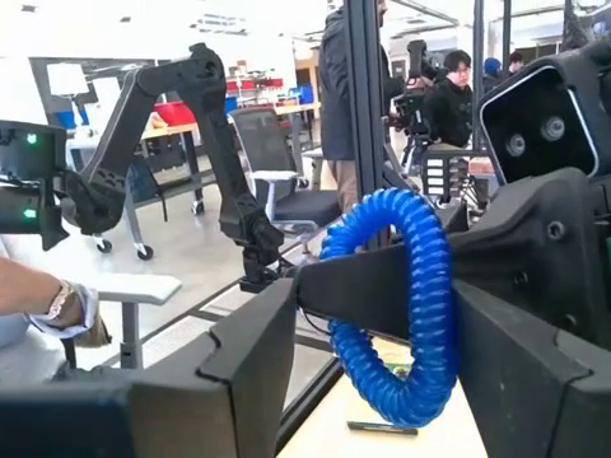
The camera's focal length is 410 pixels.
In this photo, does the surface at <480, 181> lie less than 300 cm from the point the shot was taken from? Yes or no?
Yes.

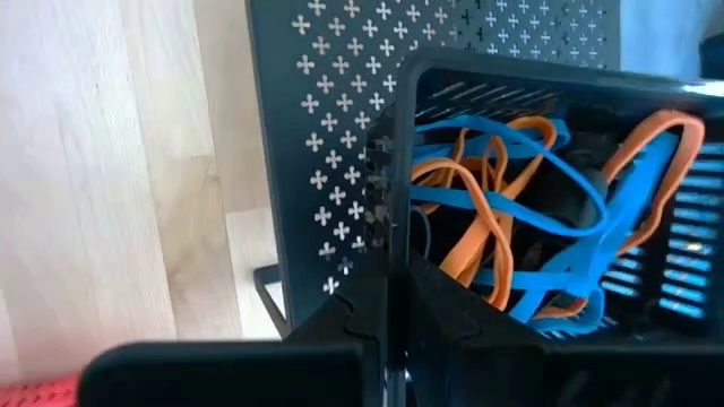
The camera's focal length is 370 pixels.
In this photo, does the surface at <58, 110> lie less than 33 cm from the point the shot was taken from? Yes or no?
Yes.

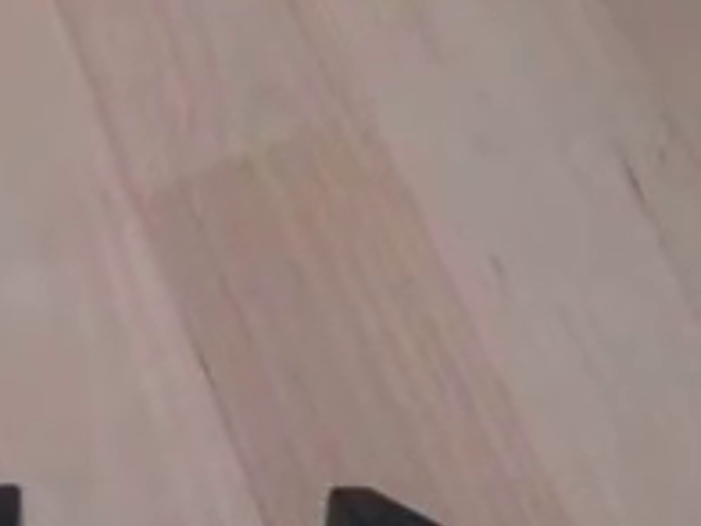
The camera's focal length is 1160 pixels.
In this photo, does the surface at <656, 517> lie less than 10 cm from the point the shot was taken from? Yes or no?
No.

